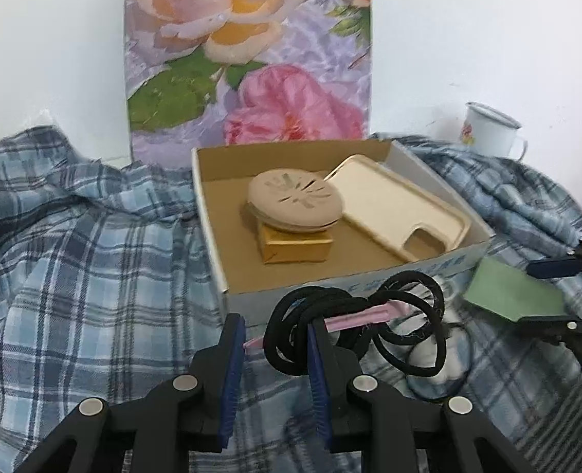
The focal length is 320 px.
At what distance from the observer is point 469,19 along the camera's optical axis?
40.6 cm

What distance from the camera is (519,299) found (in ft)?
0.69

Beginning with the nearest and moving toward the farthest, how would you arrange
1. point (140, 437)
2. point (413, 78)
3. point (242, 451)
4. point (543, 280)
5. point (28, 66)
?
point (140, 437) < point (242, 451) < point (543, 280) < point (28, 66) < point (413, 78)

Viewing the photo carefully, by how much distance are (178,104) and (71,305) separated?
0.24 m

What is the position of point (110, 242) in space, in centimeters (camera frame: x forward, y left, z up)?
(23.8, 15.3, -0.5)

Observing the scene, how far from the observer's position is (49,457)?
40mm

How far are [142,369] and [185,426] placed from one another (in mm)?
127

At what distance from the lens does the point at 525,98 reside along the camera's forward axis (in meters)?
0.56

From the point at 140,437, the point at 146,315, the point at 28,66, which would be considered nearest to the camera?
the point at 140,437

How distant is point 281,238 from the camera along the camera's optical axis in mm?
236

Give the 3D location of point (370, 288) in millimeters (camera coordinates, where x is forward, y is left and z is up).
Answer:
(211, -55, -36)

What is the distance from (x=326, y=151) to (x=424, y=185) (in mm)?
116

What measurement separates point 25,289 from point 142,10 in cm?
30.0

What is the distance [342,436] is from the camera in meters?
0.06

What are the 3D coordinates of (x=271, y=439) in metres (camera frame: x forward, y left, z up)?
(0.136, 0.009, -0.102)

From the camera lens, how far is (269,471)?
124mm

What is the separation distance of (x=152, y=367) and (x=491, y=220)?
37.4 centimetres

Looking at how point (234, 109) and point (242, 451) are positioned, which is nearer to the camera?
point (242, 451)

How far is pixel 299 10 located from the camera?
30.0 centimetres

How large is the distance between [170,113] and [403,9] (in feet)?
1.24

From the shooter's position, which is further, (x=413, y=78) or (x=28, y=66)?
(x=413, y=78)

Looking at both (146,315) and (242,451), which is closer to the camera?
(242,451)

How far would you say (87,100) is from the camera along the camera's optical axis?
1.025 feet
